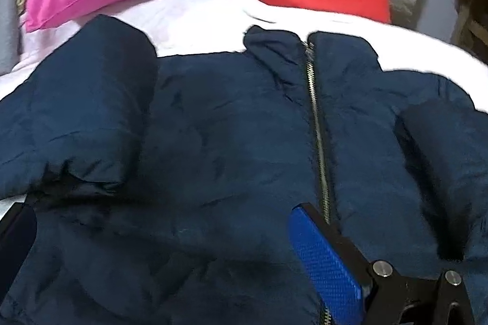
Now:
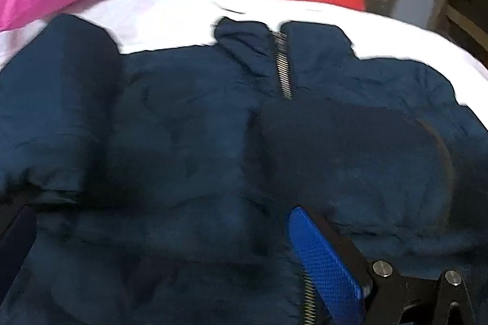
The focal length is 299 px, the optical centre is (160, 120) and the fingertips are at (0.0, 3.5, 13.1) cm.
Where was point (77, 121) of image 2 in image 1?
[118, 118]
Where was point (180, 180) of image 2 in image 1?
[210, 180]
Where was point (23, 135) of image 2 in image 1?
[62, 128]
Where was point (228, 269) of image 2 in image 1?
[253, 267]
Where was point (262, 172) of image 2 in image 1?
[289, 176]
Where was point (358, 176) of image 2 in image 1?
[380, 183]
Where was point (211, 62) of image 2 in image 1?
[241, 68]
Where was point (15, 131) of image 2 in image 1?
[53, 124]
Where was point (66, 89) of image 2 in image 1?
[107, 87]
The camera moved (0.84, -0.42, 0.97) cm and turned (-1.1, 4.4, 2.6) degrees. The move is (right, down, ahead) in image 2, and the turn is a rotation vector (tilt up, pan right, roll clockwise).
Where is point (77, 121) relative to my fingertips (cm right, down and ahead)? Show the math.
In image 1: (118, 118)
Lens distortion: too large to triangulate
Depth: about 16.9 cm
Right of the camera = (x - centre x) * depth / focal length = (77 - 160) * 16.9 / 299 = -4.7 cm
Down from the camera = (y - centre y) * depth / focal length = (121 - 120) * 16.9 / 299 = 0.1 cm
Offset = (right, down, depth) - fingertips = (-4.7, 0.1, 16.9) - (0.0, 3.5, 13.1) = (-4.7, -3.4, 3.8) cm
Between the fingers? no
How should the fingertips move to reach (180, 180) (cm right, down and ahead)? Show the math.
In image 1: (210, 180)
Lens distortion: small
With the camera's turn undone = (210, 180) rotated by (1.1, -4.4, -2.6) degrees = (189, 172)
Parallax in x = 189 - 180 = 9 px, too small to triangulate
Depth: about 23.0 cm
Right of the camera = (x - centre x) * depth / focal length = (180 - 160) * 23.0 / 299 = 1.5 cm
Down from the camera = (y - centre y) * depth / focal length = (180 - 120) * 23.0 / 299 = 4.6 cm
Offset = (right, down, depth) - fingertips = (1.5, 4.6, 23.0) - (0.0, 3.5, 13.1) = (1.5, 1.1, 9.9) cm
Between the fingers? no
